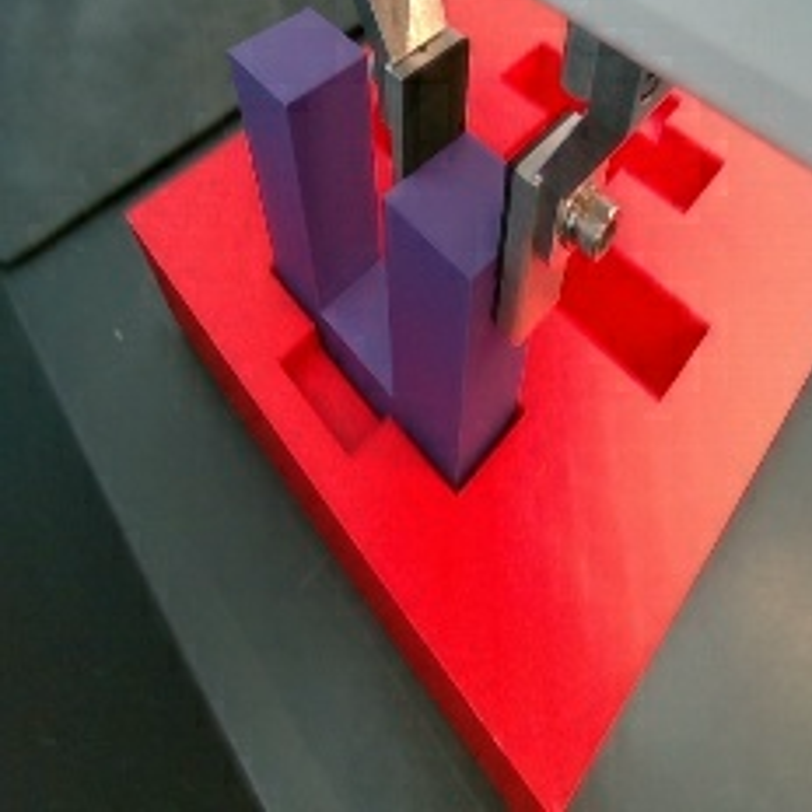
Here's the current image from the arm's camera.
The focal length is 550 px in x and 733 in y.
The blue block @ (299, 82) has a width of 38 mm.
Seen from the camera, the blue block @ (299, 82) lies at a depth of 157 mm.
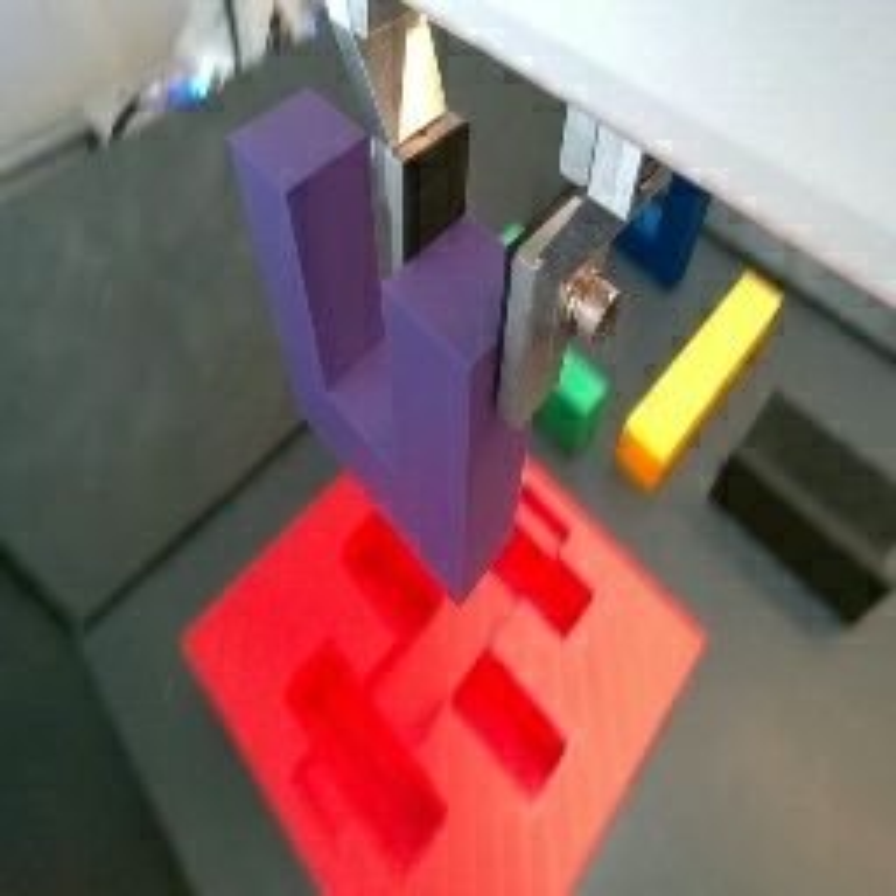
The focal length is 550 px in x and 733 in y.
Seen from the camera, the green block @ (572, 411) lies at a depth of 438 mm.
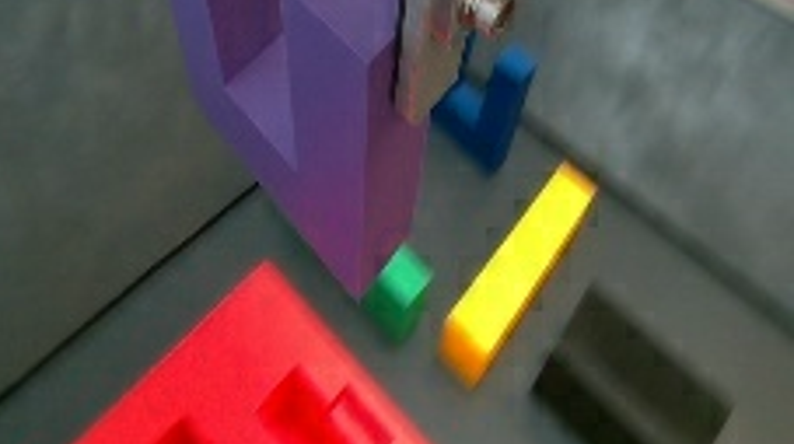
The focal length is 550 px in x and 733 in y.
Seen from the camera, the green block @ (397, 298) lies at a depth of 427 mm.
